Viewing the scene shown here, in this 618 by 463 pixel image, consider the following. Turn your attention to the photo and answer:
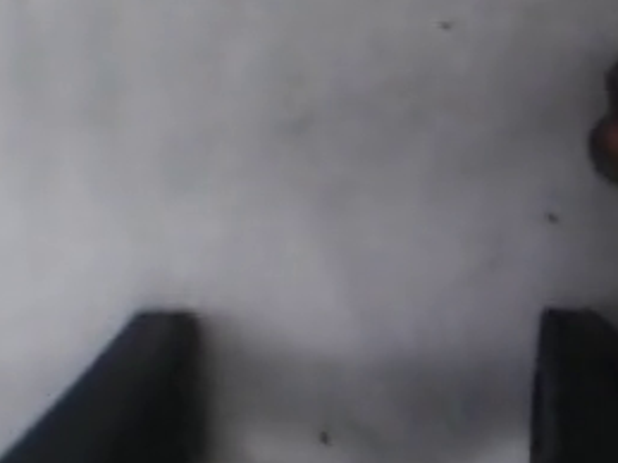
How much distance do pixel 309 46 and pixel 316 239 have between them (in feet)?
0.063

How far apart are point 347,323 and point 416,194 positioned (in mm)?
15

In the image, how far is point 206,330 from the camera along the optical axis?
11.7 centimetres

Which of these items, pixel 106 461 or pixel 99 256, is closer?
pixel 106 461

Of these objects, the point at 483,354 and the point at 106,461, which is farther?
the point at 483,354

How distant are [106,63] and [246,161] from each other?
1.6 centimetres

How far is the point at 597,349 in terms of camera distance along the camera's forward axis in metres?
0.106

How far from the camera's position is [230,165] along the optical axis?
0.110 m

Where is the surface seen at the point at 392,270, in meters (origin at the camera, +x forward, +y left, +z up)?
(0.116, -0.008, -0.004)

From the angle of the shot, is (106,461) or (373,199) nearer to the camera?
(106,461)

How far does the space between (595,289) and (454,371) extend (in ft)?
0.054

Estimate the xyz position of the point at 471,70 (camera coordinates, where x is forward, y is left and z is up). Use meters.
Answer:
(0.109, -0.015, 0.015)

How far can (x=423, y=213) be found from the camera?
114 mm

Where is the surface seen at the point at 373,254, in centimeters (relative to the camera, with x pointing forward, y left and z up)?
(11.5, -0.6, -0.2)

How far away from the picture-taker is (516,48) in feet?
0.355

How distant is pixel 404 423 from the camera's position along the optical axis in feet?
0.403

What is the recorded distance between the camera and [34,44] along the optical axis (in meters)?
0.104

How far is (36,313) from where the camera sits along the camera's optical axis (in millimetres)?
115

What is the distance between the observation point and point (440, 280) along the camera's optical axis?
0.384 ft

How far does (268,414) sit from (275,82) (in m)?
0.035
